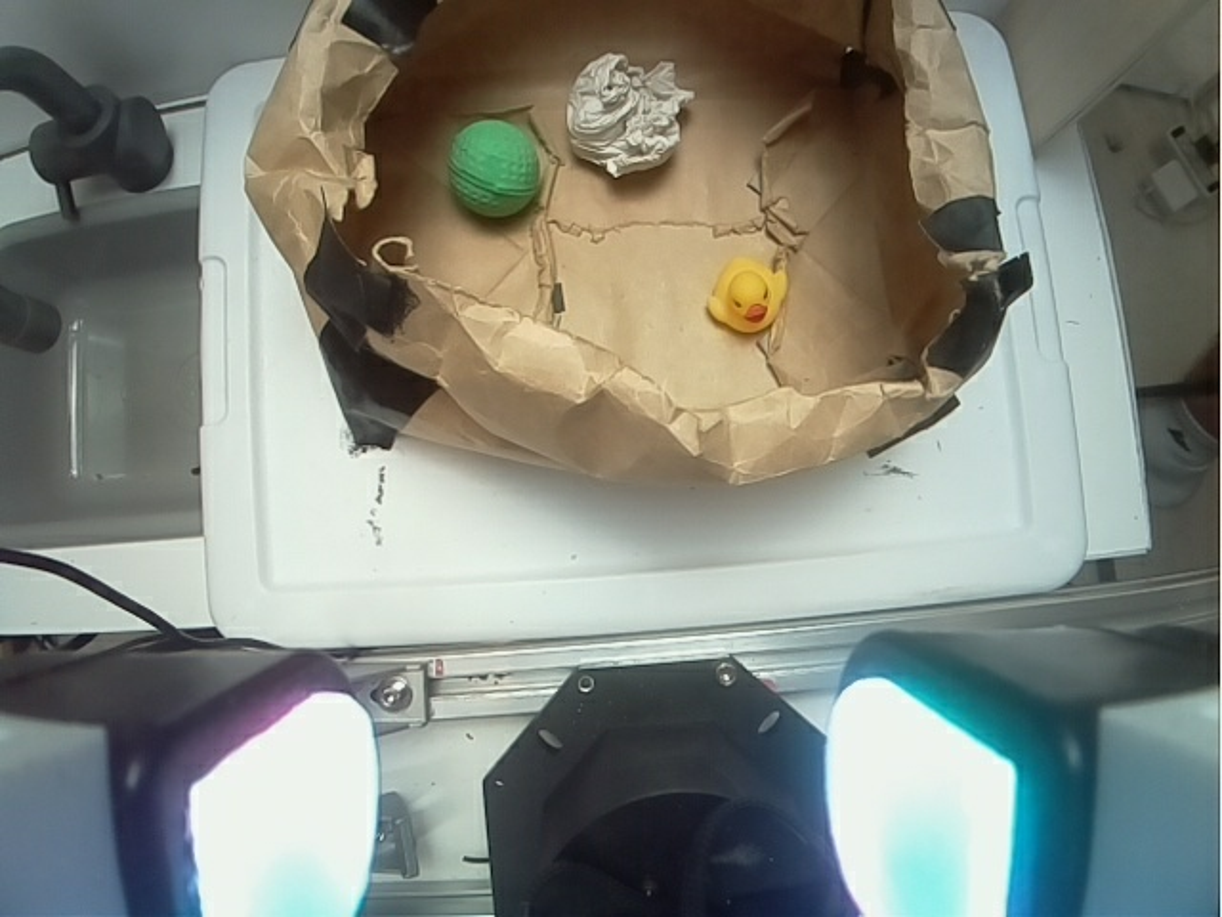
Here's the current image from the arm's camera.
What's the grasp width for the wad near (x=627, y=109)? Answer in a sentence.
In reality, the wad near (x=627, y=109) is 2.1 in wide.
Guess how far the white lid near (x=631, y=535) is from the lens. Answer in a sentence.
The distance from the camera to the white lid near (x=631, y=535) is 11.3 in.
